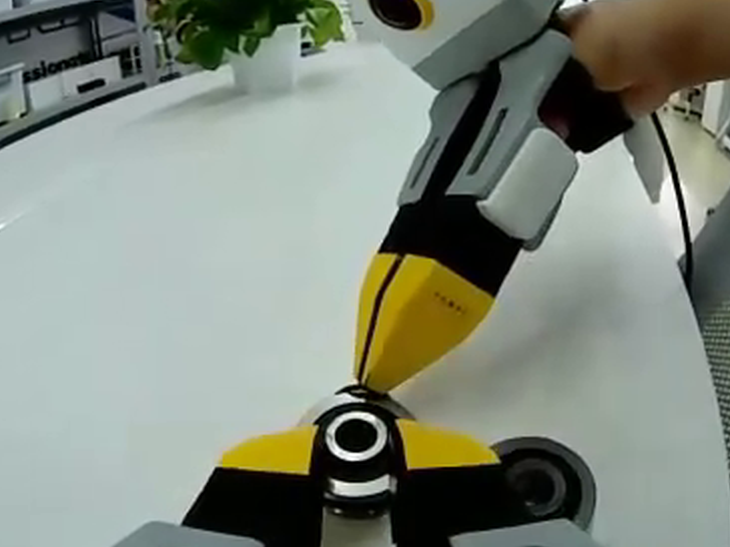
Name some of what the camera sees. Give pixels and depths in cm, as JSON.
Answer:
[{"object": "potted plant", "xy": [233, 9], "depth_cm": 61.0}, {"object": "wheel", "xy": [357, 433], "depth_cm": 12.5}]

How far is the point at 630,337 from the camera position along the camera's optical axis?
17.4 cm

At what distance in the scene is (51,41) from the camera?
1823 millimetres

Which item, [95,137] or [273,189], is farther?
[95,137]

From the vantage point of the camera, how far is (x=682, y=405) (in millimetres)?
136

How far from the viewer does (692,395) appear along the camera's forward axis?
0.139 meters

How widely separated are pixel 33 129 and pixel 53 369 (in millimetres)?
2514

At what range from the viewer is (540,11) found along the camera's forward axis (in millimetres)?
107

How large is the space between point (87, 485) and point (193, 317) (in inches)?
4.17

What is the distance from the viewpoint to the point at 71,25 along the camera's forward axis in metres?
1.908

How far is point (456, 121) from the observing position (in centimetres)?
15.4

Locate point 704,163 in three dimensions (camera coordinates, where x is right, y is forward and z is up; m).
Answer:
(2.795, 2.566, 0.825)

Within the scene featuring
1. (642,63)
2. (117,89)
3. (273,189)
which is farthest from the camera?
(117,89)

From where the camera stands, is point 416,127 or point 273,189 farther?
point 416,127

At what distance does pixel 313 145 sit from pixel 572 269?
0.303m

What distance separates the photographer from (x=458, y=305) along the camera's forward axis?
0.393 feet

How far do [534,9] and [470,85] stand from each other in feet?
0.156

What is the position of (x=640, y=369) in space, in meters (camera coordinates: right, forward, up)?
(0.122, 0.157, -0.046)
